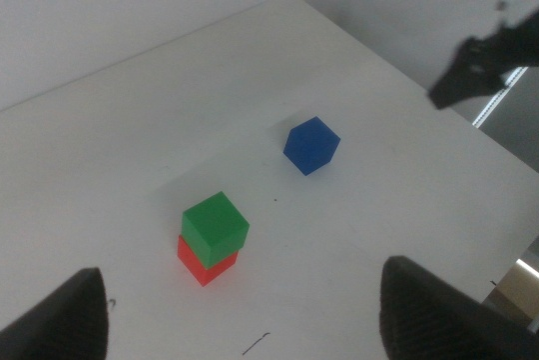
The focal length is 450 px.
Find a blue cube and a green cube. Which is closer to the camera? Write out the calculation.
Blue cube: pixel (312, 140), depth ≈ 61.6 cm
Green cube: pixel (215, 224), depth ≈ 44.8 cm
Comparison: 44.8 < 61.6
Closer to the camera: green cube
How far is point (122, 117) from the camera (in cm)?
70.4
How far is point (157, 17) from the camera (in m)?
0.727
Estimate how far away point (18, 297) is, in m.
0.505
